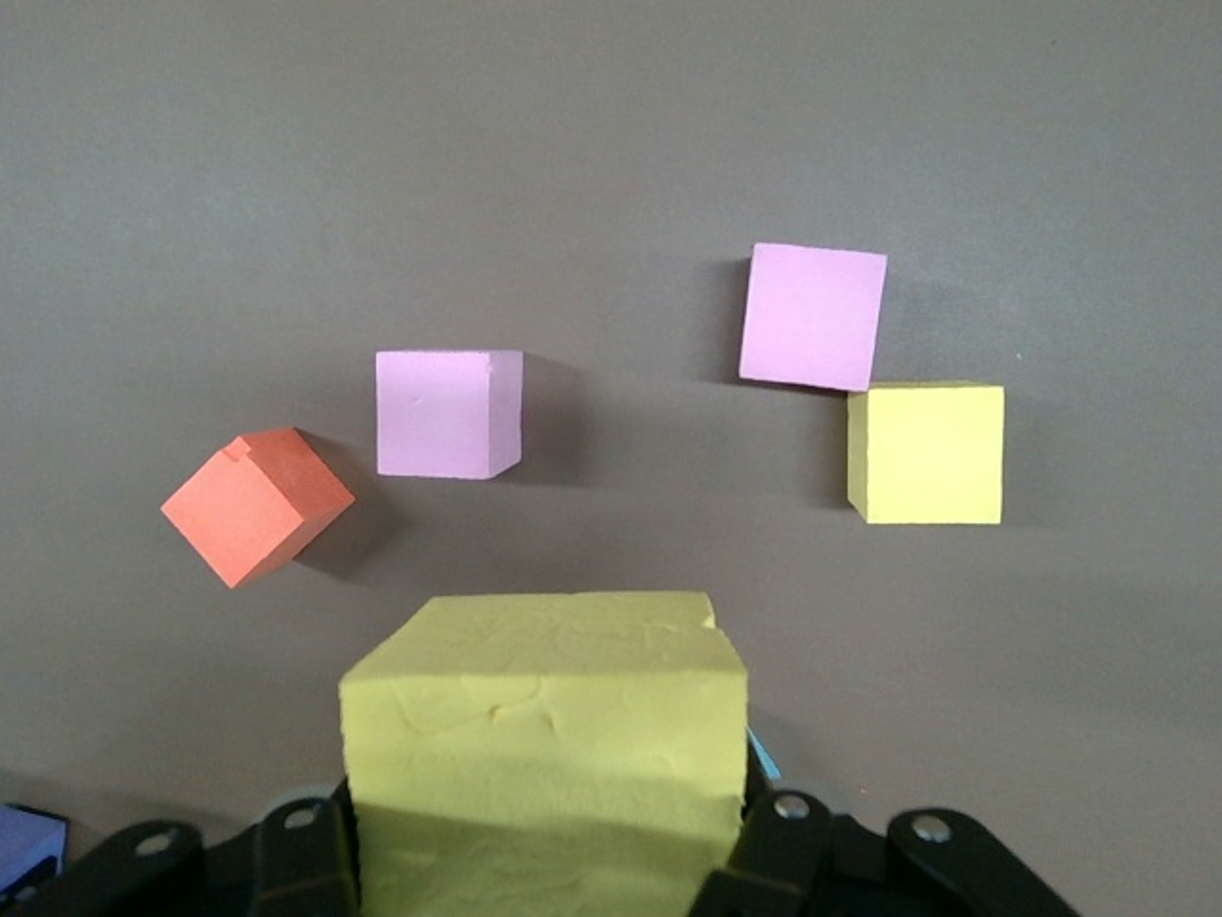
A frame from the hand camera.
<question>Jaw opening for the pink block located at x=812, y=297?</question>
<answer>5.8 cm.</answer>
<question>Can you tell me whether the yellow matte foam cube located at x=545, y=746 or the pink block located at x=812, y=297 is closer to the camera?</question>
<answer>The yellow matte foam cube.</answer>
